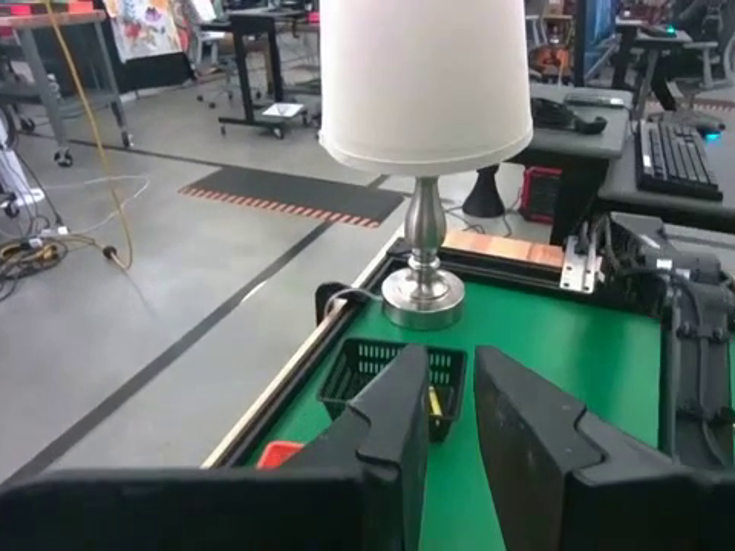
Nearer to camera: the surface at 610,369, or the surface at 2,267?
surface at 610,369
For the surface at 60,169 and the surface at 627,418, whose distance to the camera is larger?
surface at 60,169
For this image, determine the depth of the surface at 732,161. (in centimeters) Leave out the unit.
107.4
Measure how far the surface at 490,138 and the surface at 60,169 are from each other. (in centimeters) Leave out the unit.
403.9
